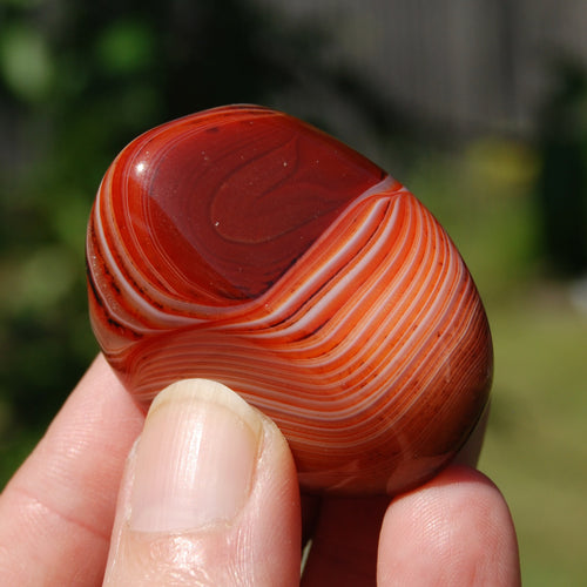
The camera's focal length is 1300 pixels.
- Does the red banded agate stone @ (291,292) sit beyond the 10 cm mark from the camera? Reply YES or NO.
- YES
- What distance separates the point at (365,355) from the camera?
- approx. 14.4 cm
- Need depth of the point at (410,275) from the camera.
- approx. 14.7 cm
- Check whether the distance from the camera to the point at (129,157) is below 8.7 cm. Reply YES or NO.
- NO
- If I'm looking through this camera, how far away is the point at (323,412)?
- approx. 14.6 cm
